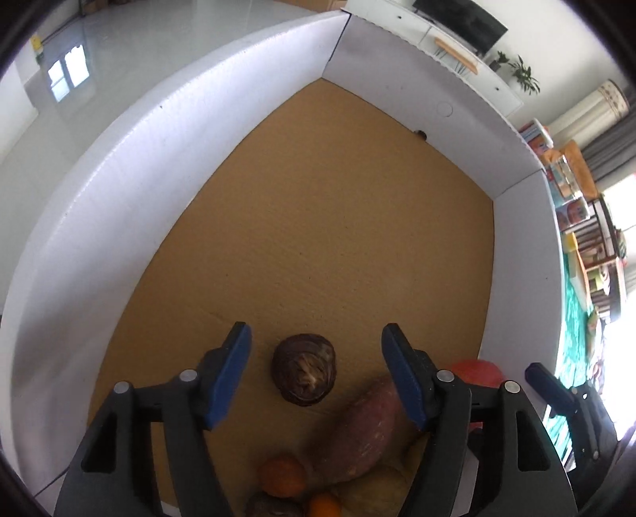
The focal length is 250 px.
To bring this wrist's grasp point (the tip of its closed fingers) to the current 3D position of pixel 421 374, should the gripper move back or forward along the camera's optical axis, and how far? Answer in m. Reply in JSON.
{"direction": "back", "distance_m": 0.056}

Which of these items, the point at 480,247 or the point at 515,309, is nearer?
the point at 515,309

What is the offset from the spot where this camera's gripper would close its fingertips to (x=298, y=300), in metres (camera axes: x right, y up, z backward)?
(-0.010, 0.011, -0.024)

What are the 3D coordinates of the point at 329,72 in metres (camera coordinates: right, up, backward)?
(0.017, 0.224, -0.225)

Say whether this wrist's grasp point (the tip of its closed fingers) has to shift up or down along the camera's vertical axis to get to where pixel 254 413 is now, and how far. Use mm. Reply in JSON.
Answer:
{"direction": "down", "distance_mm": 57}

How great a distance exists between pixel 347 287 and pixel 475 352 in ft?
0.500

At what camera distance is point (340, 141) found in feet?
0.661

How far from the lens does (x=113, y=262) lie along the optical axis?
95 millimetres

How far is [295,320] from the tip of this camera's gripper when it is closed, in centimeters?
2.4

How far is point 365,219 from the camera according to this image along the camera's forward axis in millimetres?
186

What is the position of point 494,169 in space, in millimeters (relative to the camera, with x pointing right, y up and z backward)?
(226, 119, -232)

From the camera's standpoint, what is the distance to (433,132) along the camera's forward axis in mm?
238

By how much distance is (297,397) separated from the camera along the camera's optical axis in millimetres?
120

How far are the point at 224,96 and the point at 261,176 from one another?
0.068m

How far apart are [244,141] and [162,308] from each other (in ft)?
0.449

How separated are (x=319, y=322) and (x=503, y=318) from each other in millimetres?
187

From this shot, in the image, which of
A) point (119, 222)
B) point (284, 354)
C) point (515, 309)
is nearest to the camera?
point (119, 222)

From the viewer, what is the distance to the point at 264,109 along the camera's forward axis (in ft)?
0.582

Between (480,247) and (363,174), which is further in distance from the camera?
(480,247)

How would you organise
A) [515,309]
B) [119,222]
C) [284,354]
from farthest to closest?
1. [515,309]
2. [284,354]
3. [119,222]

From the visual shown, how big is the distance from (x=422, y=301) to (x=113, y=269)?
0.213 meters

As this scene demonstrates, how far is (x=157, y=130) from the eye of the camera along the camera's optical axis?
0.078m

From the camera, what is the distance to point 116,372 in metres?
0.106

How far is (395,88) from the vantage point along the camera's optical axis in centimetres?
21.3

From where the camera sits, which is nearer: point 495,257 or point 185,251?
point 185,251

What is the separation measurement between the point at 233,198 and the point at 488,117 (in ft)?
0.901

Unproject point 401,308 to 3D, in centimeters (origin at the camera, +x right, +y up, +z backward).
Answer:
(6.5, -3.4, -17.6)
